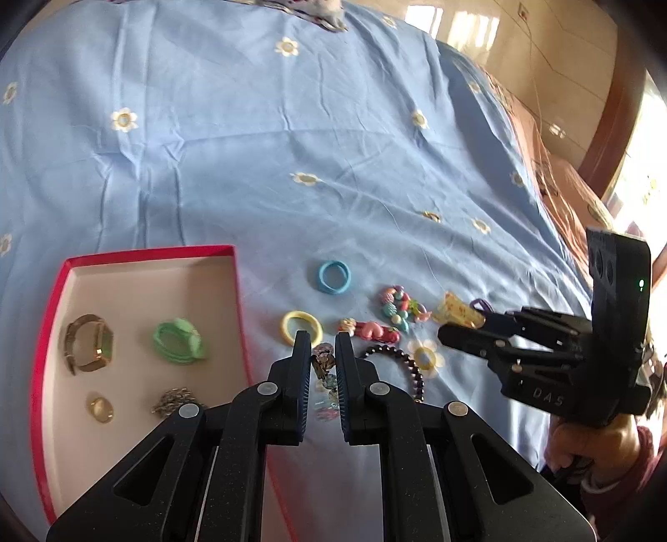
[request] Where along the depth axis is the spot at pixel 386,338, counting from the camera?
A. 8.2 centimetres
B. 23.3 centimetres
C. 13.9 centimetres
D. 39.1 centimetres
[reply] B. 23.3 centimetres
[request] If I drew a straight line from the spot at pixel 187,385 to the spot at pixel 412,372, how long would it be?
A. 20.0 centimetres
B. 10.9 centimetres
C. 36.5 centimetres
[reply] A. 20.0 centimetres
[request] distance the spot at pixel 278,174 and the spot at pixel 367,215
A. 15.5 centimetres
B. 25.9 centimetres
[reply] A. 15.5 centimetres
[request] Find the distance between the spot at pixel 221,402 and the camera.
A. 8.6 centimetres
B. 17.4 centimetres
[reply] B. 17.4 centimetres
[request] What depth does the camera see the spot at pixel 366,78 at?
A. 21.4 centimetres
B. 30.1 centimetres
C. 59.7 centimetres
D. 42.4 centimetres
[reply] D. 42.4 centimetres
